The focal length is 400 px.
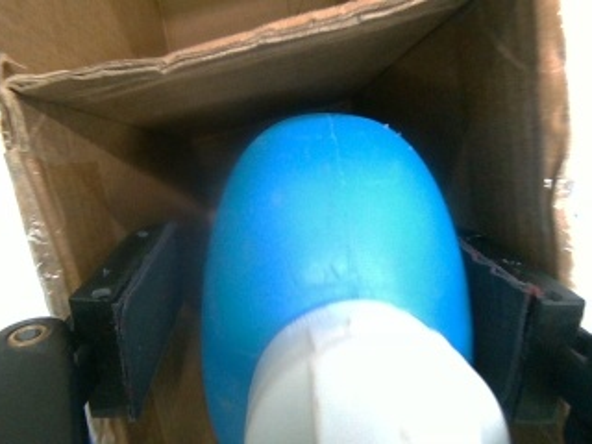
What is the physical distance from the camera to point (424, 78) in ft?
0.34

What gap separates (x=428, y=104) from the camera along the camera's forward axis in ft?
0.36

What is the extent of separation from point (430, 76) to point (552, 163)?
40 mm

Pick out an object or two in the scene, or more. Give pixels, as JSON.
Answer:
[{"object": "white cap", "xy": [372, 380]}]

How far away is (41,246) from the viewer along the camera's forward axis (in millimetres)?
76

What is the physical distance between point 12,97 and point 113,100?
0.02 meters

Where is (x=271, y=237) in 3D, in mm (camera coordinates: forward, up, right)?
(74, -3, -5)

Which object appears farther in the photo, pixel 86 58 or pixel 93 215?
pixel 86 58

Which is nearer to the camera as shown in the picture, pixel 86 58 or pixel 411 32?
pixel 411 32

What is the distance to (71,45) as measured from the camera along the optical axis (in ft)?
0.35

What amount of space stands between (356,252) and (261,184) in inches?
0.92

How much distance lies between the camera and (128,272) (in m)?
0.07

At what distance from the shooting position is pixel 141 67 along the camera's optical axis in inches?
2.48

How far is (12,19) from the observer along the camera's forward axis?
0.08 metres

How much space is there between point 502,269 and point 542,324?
1.2cm

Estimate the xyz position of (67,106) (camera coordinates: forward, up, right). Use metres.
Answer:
(0.086, 0.026, -0.051)

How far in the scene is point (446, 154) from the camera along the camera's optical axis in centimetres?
12.3
